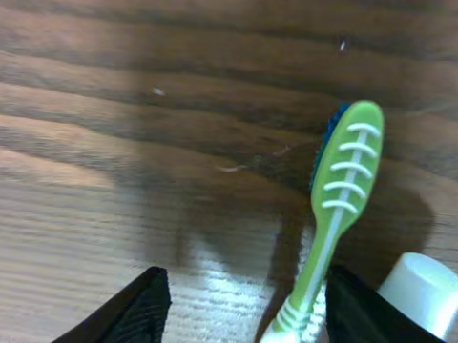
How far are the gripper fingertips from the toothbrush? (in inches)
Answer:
1.9
